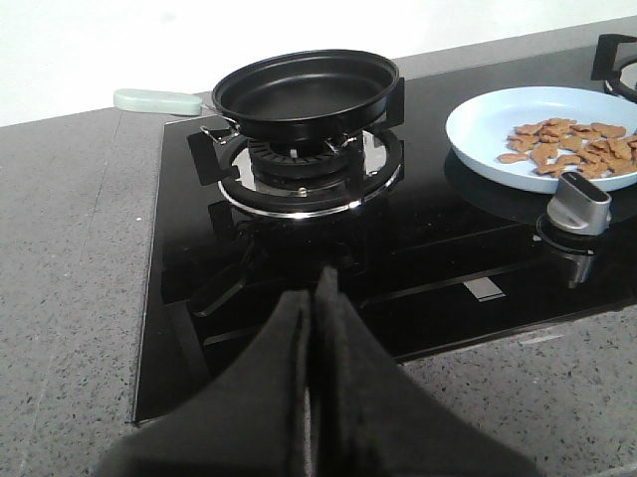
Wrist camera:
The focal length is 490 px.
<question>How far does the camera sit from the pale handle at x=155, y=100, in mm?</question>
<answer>360 mm</answer>
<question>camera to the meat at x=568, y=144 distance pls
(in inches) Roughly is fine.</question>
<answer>17 in</answer>
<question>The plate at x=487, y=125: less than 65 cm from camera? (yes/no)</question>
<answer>Yes</answer>
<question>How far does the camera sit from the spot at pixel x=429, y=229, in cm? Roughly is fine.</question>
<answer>38 cm</answer>
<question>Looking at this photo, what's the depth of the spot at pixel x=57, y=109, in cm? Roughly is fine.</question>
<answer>67 cm</answer>
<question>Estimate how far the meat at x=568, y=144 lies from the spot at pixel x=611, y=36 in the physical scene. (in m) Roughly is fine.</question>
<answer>0.17 m</answer>
